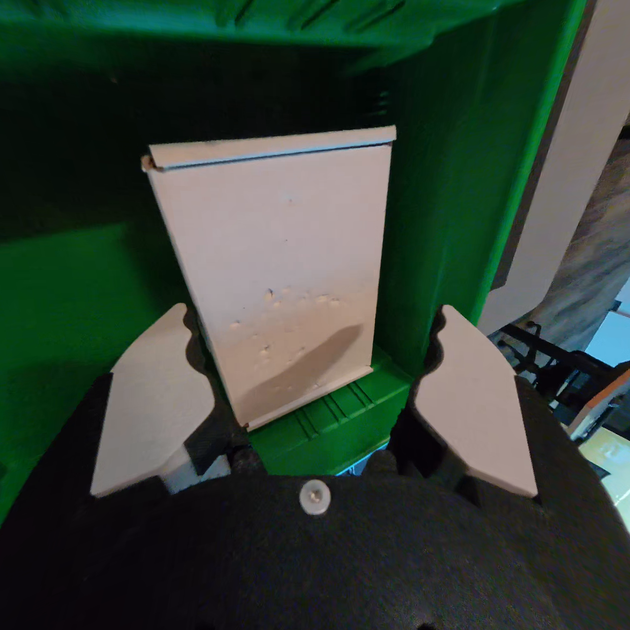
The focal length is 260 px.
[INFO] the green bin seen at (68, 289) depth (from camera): 13.8 centimeters
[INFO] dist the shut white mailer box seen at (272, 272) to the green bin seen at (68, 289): 11.1 centimeters
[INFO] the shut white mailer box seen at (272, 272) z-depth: 12.2 centimeters
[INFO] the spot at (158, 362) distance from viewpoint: 8.5 centimeters
